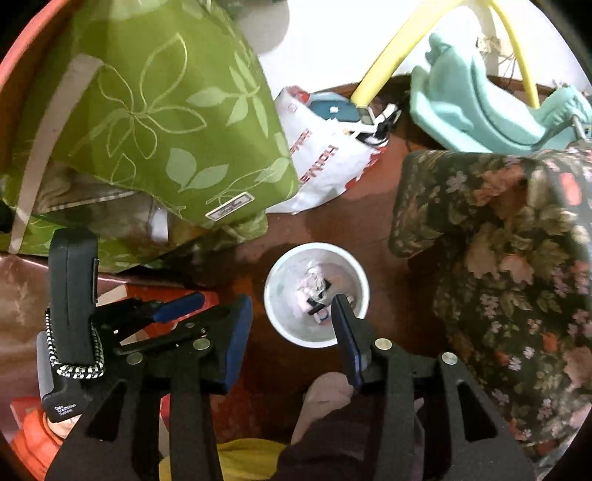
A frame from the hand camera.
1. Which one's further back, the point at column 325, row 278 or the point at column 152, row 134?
the point at column 325, row 278
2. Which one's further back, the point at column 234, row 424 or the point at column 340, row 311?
the point at column 234, row 424
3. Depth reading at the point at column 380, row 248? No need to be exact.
It's 558 millimetres away.
